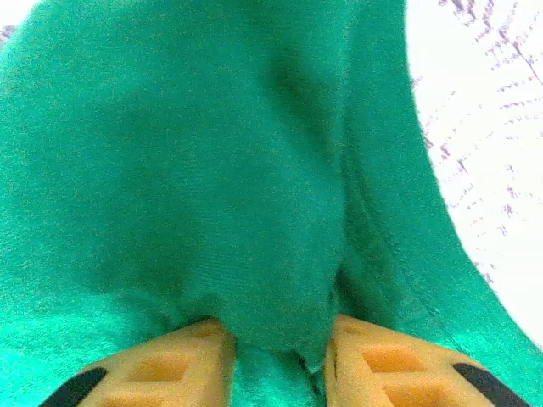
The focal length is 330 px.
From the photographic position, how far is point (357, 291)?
0.288 ft

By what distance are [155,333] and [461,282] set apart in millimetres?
83

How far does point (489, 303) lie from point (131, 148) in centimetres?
10.3

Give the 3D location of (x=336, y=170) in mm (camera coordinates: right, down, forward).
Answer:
(15, -8, 80)

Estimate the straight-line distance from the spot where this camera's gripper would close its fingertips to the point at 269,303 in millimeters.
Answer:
24

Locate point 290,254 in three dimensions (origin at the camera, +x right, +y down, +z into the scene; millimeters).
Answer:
(4, 11, 74)

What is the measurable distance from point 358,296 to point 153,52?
77 mm

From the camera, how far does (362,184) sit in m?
0.08

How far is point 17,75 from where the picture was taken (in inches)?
2.73

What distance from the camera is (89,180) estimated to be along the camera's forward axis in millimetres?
72

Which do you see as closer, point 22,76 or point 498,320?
point 22,76

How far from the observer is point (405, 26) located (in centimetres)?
7.6

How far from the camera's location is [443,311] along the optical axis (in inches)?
3.55

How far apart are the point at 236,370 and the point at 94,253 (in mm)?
47

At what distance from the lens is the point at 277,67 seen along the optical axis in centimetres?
7.4

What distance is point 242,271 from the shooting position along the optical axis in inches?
2.88

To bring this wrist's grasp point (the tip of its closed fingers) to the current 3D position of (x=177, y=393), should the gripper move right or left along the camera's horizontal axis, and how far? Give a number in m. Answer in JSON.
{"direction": "left", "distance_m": 0.018}

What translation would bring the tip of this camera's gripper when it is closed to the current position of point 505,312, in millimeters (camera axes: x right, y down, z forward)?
(66, -4, 2)

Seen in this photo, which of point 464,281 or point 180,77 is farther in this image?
point 464,281

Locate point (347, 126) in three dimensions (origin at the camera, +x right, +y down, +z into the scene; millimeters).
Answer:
(18, -18, 80)

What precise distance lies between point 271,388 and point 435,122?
3.19 inches

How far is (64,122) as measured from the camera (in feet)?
0.23
